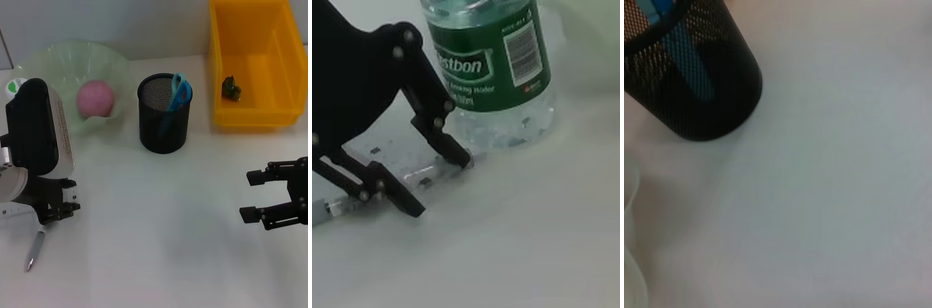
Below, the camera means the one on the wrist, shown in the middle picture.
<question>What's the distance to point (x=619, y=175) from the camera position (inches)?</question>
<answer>17</answer>
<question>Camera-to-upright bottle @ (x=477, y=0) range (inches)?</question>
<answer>16</answer>
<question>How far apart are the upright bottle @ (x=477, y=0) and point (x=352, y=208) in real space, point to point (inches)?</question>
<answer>5</answer>
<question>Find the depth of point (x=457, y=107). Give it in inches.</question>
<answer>19</answer>
